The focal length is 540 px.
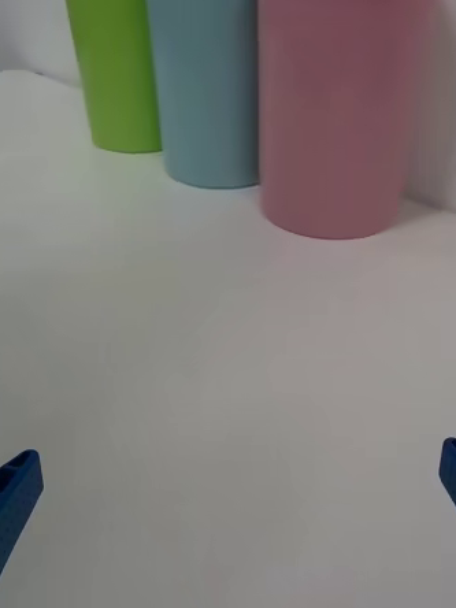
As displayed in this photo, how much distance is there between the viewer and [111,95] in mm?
678

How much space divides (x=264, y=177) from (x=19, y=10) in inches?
30.02

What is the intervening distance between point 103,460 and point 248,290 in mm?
197

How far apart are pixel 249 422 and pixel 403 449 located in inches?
3.77

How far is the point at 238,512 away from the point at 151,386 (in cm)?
11.4

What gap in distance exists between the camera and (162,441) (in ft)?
1.094

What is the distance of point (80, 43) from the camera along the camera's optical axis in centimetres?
66.4

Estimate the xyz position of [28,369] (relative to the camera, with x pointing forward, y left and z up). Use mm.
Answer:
(388, 143, -47)

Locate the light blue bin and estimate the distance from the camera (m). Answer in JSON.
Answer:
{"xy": [210, 71], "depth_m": 0.546}

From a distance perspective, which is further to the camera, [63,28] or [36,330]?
[63,28]

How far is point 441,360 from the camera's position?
38.7cm

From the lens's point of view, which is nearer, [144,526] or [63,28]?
[144,526]

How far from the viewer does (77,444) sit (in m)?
0.333

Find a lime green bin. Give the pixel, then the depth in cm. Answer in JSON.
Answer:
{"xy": [118, 49], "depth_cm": 64.2}

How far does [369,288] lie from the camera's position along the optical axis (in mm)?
462

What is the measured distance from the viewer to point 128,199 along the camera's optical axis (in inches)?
24.06

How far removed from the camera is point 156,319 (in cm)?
43.2

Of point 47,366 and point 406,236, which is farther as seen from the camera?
point 406,236

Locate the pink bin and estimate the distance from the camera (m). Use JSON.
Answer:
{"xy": [343, 100], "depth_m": 0.448}

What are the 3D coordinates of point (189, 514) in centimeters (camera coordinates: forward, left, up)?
(29.3, 2.1, -11.5)
